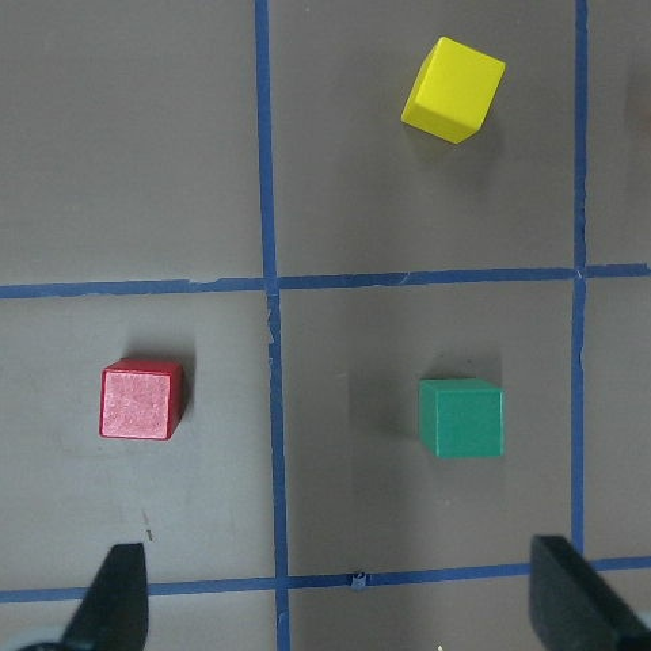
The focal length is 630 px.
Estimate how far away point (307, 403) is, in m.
0.49
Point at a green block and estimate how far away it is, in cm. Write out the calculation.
Location: (460, 410)
Opposite edges: (419, 418), (502, 418)
Span in pixels = 502 - 419 = 83 px
Physical span ~ 6.1 cm
Depth = focal length * physical span / span in pixels = 630 * 6.1 / 83 = 46.3 cm
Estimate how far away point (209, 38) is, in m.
0.47
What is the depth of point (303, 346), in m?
0.49
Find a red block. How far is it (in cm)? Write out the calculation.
Location: (140, 399)
Opposite edges: (139, 439), (143, 361)
Span in pixels = sqrt((143 - 139)**2 + (439 - 361)**2) = 78 px
Physical span ~ 5.5 cm
Depth = focal length * physical span / span in pixels = 630 * 5.5 / 78 = 44.4 cm
